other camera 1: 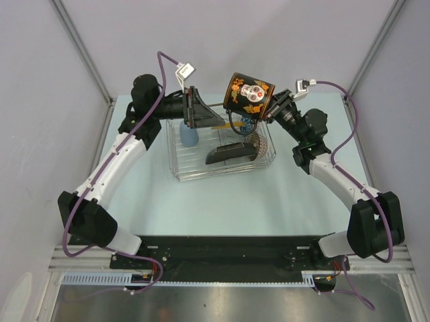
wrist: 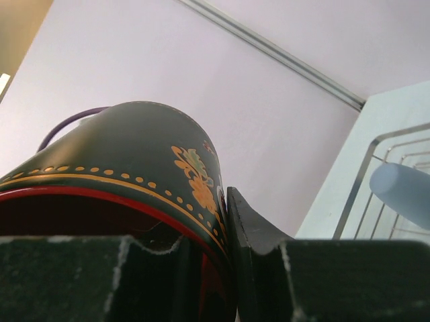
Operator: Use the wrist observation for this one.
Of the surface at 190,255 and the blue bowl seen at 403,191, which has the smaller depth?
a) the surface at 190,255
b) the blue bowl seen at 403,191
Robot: a) the surface at 190,255
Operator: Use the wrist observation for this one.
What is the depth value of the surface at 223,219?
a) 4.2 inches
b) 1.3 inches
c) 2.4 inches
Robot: a) 4.2 inches
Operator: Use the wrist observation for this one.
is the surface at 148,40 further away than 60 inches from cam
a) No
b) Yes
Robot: a) No
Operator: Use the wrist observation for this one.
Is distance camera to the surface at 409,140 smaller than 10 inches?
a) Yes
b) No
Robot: b) No
